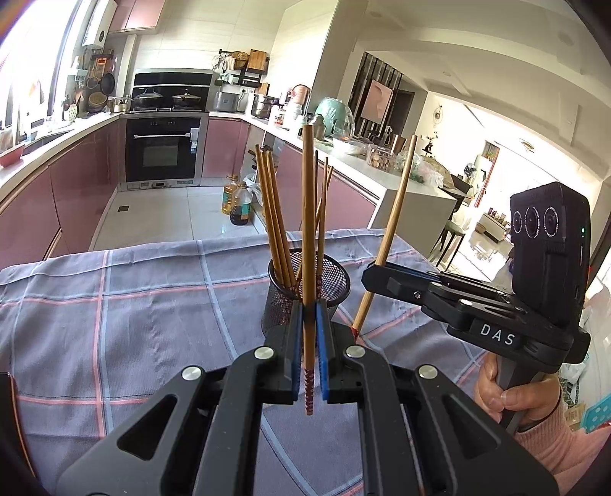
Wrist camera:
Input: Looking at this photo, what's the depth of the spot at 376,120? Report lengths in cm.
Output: Looks like 336 centimeters.
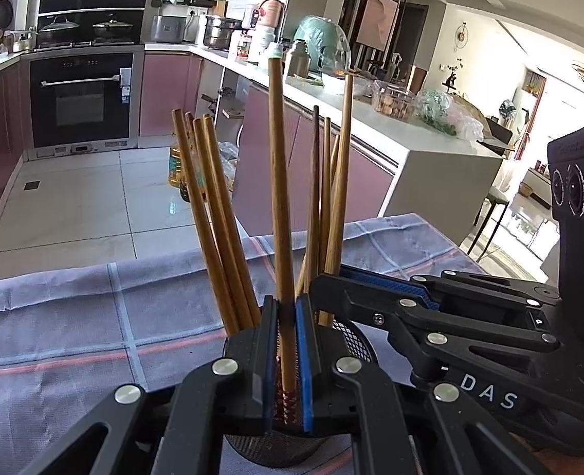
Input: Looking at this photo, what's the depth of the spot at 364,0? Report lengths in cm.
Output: Looks like 275 centimeters.
